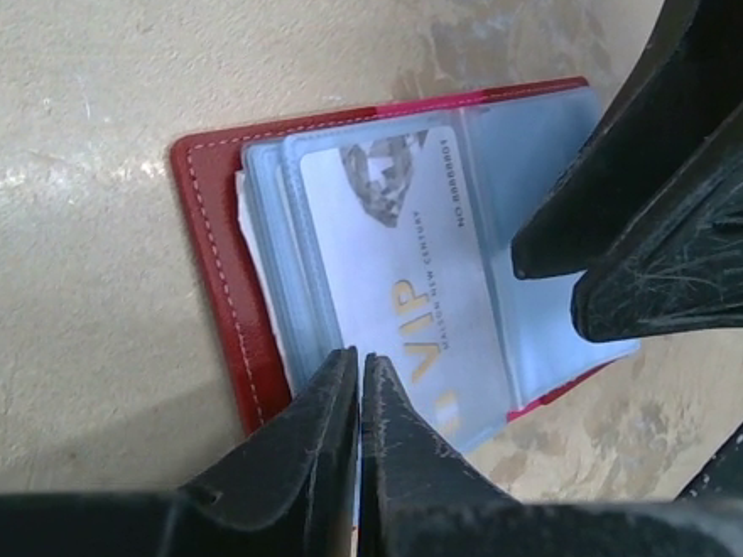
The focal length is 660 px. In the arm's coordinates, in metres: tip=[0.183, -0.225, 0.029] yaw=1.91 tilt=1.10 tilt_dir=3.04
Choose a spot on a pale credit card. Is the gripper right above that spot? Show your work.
Pale credit card: at (390, 203)
Spot straight below the gripper: (310, 364)
Error right in the image: about 0.015 m
Error up in the image: about 0.040 m
Image right, in the arm's axes = (cos(yaw), sin(yaw)) = (cos(1.91), sin(1.91)) = (-0.333, 0.943)
Image up, in the arm's axes = (-sin(yaw), cos(yaw)) = (-0.943, -0.333)
Move = error right * image right + error up * image up = 0.015 * (-0.333, 0.943) + 0.040 * (-0.943, -0.333) = (-0.043, 0.001) m
New position = tip + move = (0.183, -0.225) + (-0.043, 0.001) = (0.140, -0.224) m
Distance to move = sqrt((-0.043)^2 + 0.001^2) = 0.043 m
Lined up (within 0.02 m)? 0.043 >= 0.02, so no
